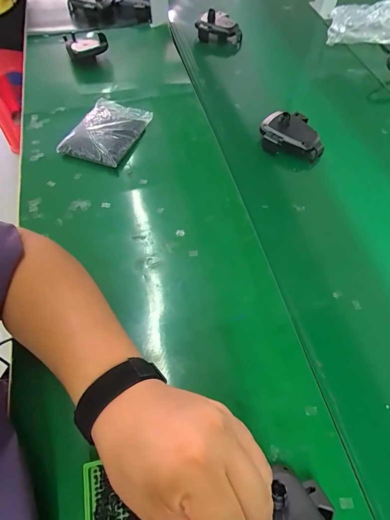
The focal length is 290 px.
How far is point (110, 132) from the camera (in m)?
0.501
